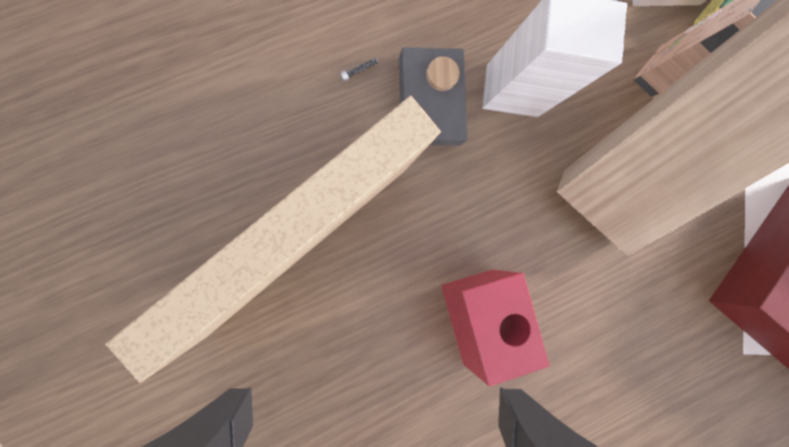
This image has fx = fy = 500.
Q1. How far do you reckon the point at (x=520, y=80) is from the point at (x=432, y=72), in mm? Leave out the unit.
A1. 65

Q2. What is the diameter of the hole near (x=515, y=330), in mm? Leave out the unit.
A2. 21

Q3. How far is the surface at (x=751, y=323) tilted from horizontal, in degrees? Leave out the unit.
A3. 90

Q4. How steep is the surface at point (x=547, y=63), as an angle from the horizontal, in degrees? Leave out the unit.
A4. 90

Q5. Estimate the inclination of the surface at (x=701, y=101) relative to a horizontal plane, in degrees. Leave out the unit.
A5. 50

